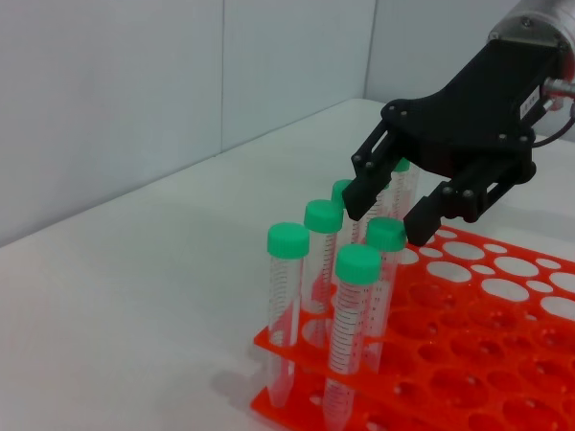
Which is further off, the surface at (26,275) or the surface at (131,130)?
the surface at (131,130)
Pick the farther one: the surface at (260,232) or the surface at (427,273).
the surface at (260,232)
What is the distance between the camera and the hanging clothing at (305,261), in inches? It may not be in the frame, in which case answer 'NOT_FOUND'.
NOT_FOUND
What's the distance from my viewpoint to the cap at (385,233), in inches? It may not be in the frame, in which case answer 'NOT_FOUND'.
approx. 11.9 in
